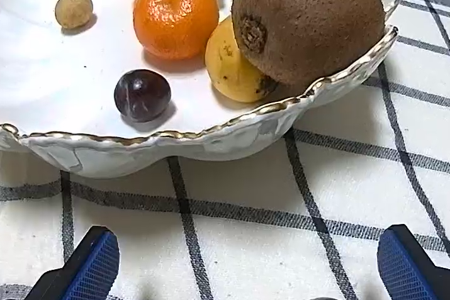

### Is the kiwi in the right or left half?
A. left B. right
B

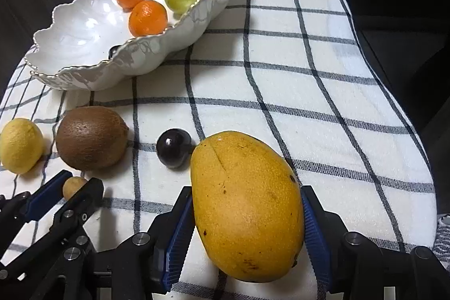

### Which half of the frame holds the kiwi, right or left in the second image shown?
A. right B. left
B

